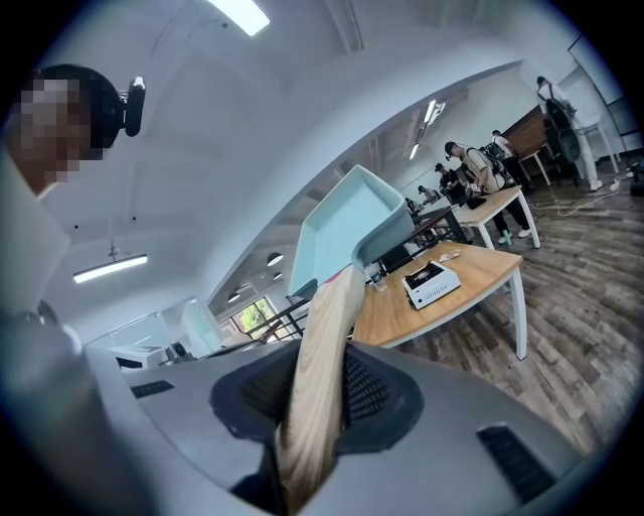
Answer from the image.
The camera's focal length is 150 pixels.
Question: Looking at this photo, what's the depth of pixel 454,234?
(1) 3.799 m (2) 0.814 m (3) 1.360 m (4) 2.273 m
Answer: 3

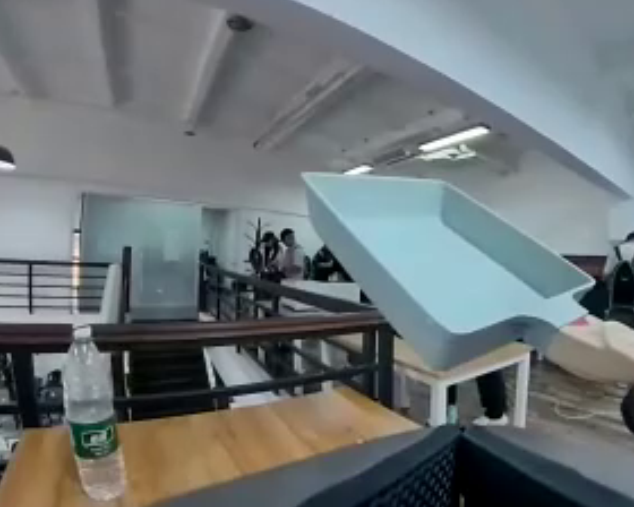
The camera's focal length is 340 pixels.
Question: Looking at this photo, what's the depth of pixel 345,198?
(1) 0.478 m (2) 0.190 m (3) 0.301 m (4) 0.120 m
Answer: 3

